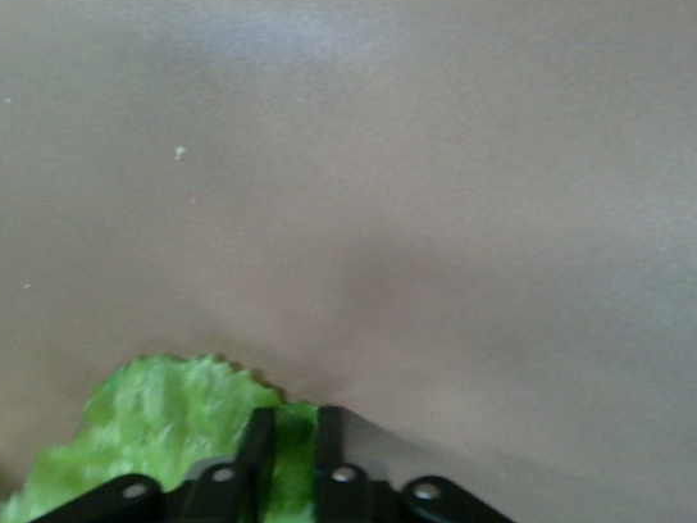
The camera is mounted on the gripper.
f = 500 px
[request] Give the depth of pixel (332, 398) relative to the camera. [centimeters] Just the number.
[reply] 16.7
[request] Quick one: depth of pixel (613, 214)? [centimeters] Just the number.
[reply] 14.2
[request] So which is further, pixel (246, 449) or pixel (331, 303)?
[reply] pixel (331, 303)
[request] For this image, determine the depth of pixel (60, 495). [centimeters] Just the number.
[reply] 15.2
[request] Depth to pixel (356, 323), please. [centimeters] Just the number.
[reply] 16.0
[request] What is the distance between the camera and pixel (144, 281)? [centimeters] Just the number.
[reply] 16.8
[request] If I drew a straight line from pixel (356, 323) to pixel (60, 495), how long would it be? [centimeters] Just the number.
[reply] 10.8
